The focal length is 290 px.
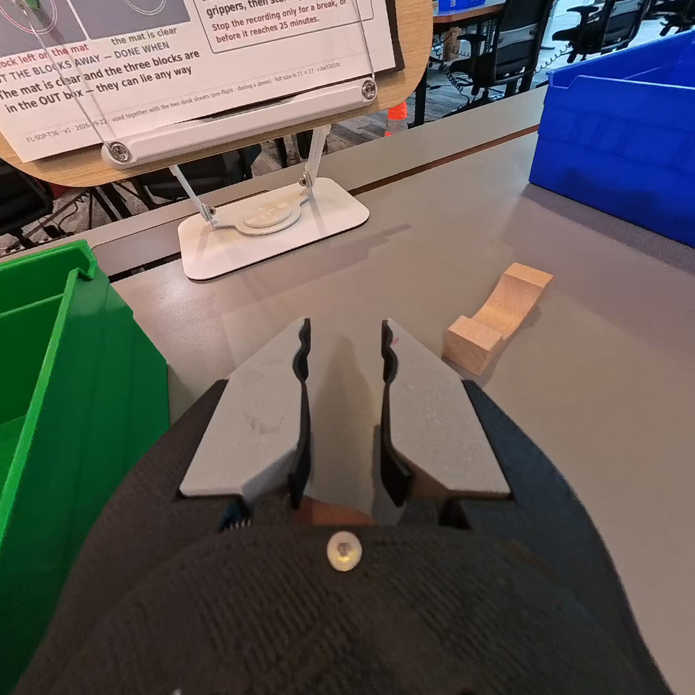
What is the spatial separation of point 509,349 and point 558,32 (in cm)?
418.3

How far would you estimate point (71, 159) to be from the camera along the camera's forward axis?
8.04 inches

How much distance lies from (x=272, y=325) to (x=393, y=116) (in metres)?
1.83

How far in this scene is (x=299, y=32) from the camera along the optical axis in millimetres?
213

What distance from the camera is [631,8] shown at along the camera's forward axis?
2.41 metres

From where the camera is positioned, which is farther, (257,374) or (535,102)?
(535,102)

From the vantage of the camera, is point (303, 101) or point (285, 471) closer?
point (285, 471)

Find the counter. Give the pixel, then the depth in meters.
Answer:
(413, 263), 0.288 meters

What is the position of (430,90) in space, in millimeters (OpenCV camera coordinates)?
(1039, -3228, 3664)

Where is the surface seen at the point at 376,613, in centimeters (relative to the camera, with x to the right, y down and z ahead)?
(0.4, 3.9, 4.3)

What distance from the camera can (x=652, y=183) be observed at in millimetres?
255

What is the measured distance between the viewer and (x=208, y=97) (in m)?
0.21

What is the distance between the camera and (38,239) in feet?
7.18

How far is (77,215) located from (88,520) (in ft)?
11.13

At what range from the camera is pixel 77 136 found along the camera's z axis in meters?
0.20

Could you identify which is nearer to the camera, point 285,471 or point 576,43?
point 285,471

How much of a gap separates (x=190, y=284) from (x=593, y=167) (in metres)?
0.43

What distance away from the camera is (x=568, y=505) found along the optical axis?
0.198 feet
